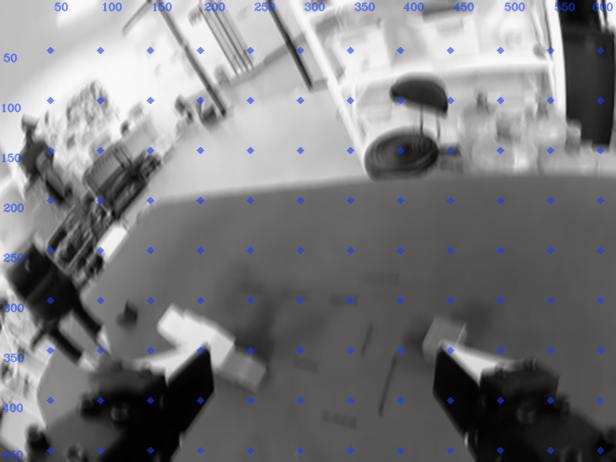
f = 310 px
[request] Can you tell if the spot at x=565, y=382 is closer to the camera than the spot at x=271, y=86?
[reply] yes
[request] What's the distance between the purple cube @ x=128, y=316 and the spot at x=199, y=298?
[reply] roughly 0.17 m
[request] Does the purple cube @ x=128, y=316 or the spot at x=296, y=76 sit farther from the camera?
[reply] the spot at x=296, y=76
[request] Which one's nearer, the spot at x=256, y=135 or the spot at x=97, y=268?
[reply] the spot at x=97, y=268
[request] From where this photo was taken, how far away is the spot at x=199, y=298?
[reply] roughly 0.46 m
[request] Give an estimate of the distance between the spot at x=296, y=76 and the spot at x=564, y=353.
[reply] roughly 3.69 m
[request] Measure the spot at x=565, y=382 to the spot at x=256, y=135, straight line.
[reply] roughly 3.08 m
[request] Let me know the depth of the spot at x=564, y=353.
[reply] roughly 0.18 m
